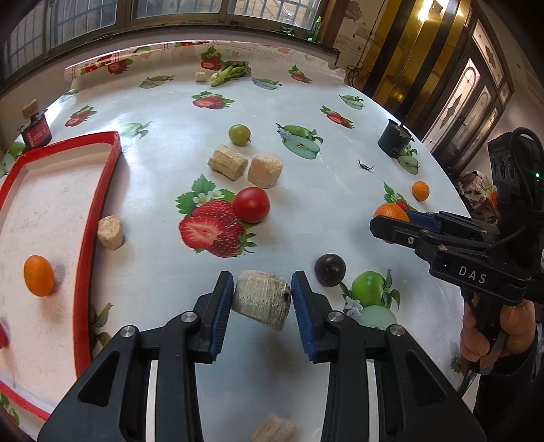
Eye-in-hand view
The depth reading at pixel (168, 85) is 0.348 m.
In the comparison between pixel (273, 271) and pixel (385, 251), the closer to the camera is pixel (273, 271).
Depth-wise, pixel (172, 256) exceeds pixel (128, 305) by 0.032 m.
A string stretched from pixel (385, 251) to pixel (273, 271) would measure 0.138 m.
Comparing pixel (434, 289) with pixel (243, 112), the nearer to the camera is pixel (434, 289).
